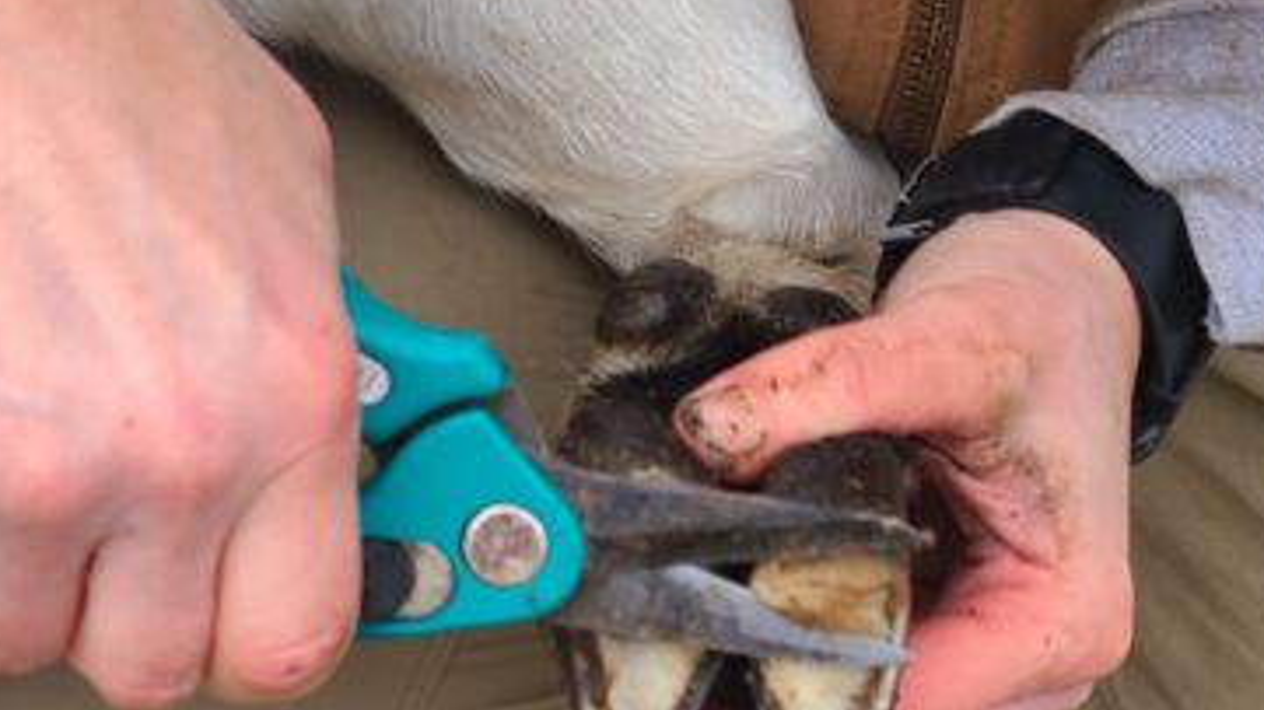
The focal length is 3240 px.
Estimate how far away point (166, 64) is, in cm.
54.5
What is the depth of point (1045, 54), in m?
0.73
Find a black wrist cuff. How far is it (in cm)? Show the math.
Pixel: (1094, 204)
Edge pixels: (961, 141), (1209, 348)
Apparent size = sqrt((1209 - 961)**2 + (348 - 141)**2) = 323 px
Actual size ~ 6.9 cm
Distance from the camera = focal length * actual size / apparent size = 3240 * 6.9 / 323 = 69.2 cm
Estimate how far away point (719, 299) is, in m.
0.70
